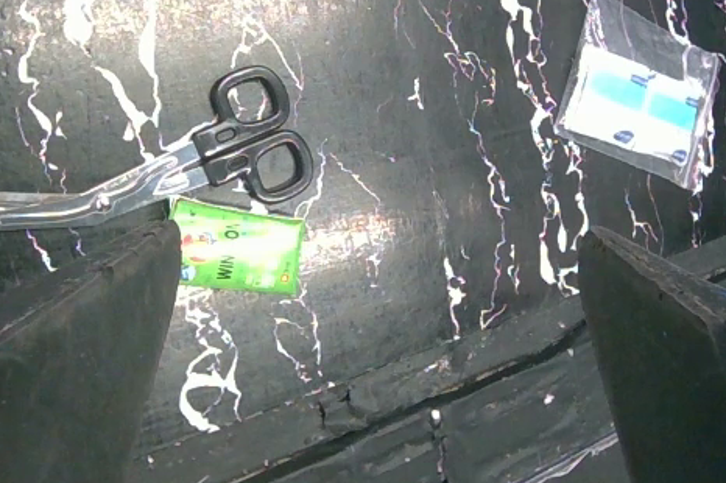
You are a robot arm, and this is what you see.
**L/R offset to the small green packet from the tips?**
Left 5.9 centimetres

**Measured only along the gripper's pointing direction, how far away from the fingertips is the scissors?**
10.3 centimetres

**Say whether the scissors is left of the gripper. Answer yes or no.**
Yes

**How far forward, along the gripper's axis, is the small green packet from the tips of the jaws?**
6.9 centimetres

